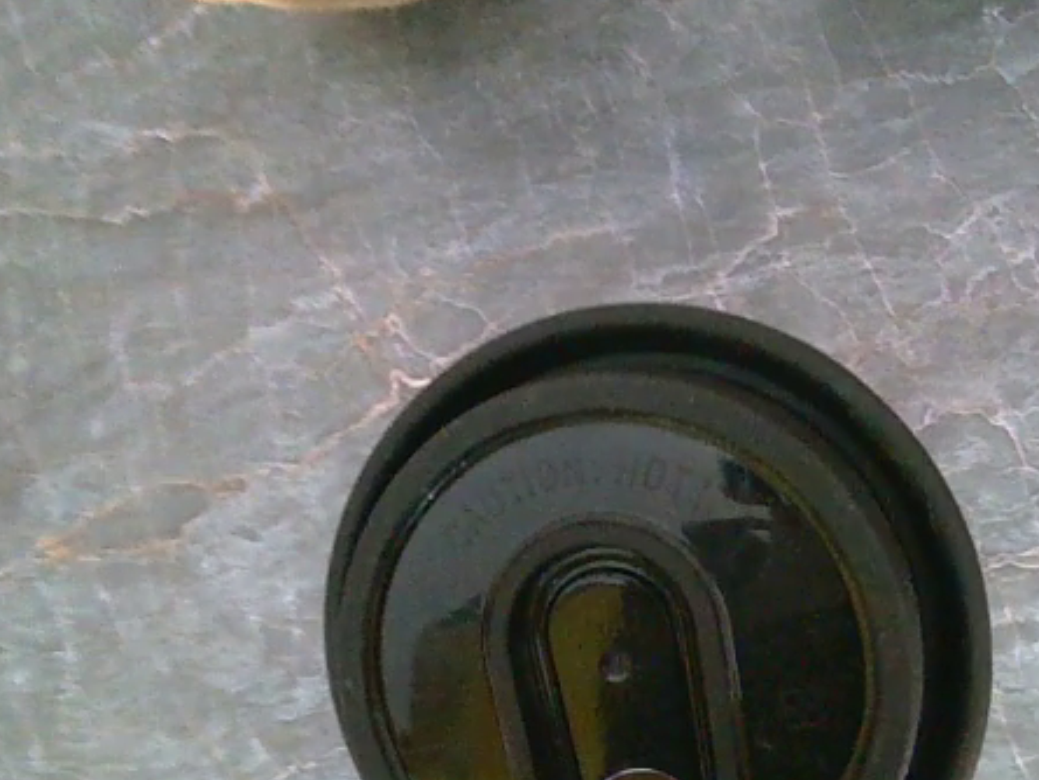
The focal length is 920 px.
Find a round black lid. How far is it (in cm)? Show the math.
Pixel: (661, 627)
Edges: (358, 769), (959, 512)
Size in pixels = √((959 − 358)² + (769 − 512)²) = 654 px
Physical size ≈ 8.0 cm
Distance from the camera = focal length × physical size / size in pixels = 920 × 8.0 / 654 = 11.3 cm
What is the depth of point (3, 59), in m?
0.26
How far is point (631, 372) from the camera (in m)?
0.10
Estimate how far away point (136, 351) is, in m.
0.26
